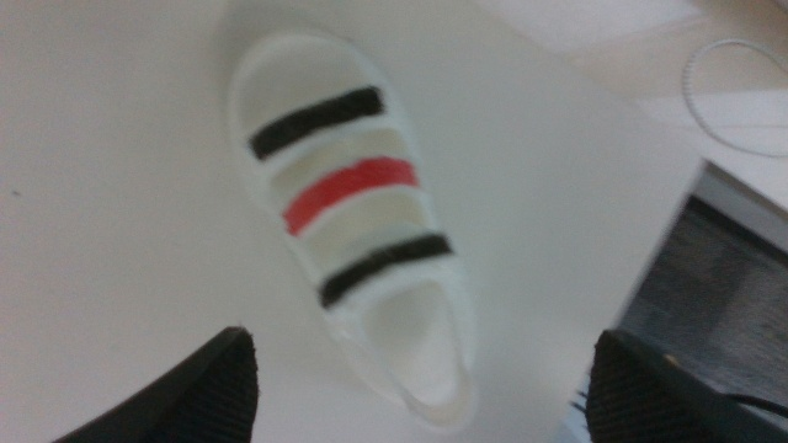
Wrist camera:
Query: how far sideways is the shoe at (355, 234) from the tool tip
Use cm. Positive means right.
Result: -1.8
Query: Determine the vertical component, in the gripper camera image, of the shoe at (355, 234)'s offset from the gripper's pointing line. Use cm. Positive means down.
Result: -0.8
Query: How far in front of the end effector tip, along its axis, is the shoe at (355, 234) (cm)?
Result: 6.1
